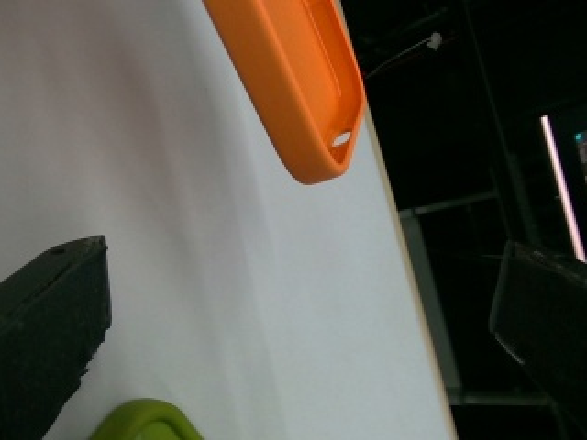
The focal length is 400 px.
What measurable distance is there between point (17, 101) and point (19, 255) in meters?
0.048

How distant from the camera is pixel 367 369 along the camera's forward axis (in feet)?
0.979

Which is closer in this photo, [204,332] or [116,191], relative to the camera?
[116,191]

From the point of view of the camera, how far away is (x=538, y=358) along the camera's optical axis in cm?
8.2

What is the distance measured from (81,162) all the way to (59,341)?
8.7 cm

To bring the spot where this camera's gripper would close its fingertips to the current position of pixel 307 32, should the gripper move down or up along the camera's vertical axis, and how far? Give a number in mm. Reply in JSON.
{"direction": "up", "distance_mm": 74}

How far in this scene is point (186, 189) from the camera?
172 millimetres

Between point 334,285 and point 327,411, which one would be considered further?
point 334,285

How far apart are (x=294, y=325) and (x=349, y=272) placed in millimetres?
93

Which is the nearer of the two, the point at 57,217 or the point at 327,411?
the point at 57,217

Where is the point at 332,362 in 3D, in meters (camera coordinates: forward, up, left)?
(0.255, -0.090, -0.024)

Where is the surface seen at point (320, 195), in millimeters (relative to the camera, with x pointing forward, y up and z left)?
(289, 18, -18)

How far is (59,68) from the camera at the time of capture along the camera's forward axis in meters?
0.130

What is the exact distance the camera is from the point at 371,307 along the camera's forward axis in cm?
32.9

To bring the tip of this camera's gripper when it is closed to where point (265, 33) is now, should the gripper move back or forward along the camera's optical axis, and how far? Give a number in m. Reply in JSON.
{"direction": "back", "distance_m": 0.025}

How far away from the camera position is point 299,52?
134 millimetres

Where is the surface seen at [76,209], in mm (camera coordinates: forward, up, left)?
(125, 3, 72)

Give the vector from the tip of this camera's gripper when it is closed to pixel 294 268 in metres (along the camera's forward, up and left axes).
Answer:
(0.126, -0.022, -0.001)

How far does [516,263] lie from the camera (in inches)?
3.35

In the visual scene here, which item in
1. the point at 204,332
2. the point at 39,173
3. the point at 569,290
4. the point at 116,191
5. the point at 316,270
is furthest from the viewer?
the point at 316,270

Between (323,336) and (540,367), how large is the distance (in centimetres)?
17.8

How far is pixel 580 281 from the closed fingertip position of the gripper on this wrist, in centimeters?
6.4

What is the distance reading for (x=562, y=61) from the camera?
1.374 metres

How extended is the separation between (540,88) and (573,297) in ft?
5.277

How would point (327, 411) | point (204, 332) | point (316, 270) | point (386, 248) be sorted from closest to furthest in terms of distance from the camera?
point (204, 332) < point (327, 411) < point (316, 270) < point (386, 248)

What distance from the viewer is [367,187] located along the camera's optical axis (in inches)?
14.97

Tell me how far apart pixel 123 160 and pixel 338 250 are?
0.605 ft
